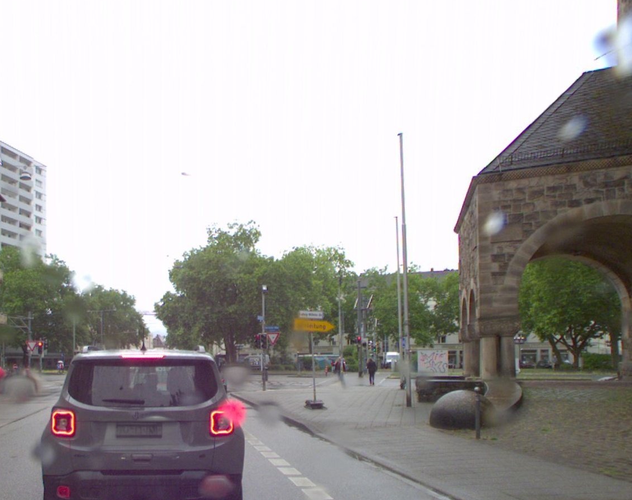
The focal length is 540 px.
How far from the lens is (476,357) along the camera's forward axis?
2097 cm

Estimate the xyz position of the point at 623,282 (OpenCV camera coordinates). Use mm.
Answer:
(10583, 1475, 23598)

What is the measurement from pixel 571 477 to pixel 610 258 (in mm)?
17736

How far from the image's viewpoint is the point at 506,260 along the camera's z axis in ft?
59.8

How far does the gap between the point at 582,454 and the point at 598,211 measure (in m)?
10.5

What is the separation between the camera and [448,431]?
11.5 meters

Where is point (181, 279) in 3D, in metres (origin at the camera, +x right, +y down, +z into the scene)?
(-18.12, 3.56, 70.98)

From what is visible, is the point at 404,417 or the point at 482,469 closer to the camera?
the point at 482,469

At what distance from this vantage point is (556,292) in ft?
223

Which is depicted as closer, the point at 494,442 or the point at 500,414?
the point at 494,442

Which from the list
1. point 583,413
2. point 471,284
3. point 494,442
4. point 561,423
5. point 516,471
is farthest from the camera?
point 471,284

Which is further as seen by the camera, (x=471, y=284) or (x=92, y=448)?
(x=471, y=284)

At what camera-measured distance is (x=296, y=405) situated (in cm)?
1759

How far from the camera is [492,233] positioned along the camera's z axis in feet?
60.4

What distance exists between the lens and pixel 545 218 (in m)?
18.3

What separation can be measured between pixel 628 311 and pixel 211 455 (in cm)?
2269

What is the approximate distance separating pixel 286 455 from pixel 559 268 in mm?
64671

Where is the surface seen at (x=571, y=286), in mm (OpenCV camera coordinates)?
(24997, 4472, 65822)

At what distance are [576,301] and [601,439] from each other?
5982 centimetres

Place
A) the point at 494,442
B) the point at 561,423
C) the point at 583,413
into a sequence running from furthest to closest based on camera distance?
the point at 583,413 → the point at 561,423 → the point at 494,442

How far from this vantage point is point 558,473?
7622 mm

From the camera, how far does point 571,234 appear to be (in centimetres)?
2134

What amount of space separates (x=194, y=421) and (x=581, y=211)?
16.2 m
